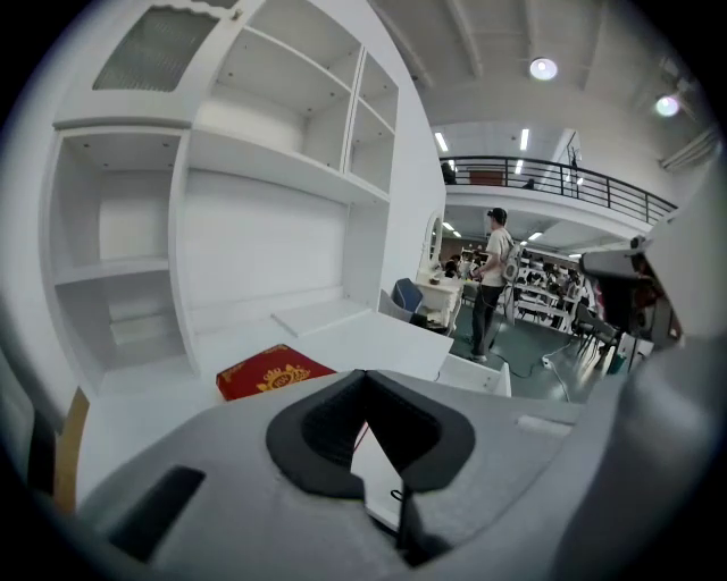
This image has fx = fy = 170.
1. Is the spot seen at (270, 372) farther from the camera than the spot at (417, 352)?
No.
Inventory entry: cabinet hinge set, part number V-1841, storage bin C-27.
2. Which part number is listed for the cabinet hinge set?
V-1841
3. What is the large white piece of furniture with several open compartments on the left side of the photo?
It is a shelving unit with a desk-like surface.
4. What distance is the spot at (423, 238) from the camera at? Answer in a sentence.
The depth is 182.2 cm.
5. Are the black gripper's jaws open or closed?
The jaws are partly open, with a gap between them.
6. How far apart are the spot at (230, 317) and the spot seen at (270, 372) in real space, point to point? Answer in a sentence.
That's roughly 36.2 cm.
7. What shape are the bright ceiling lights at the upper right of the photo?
They look round.
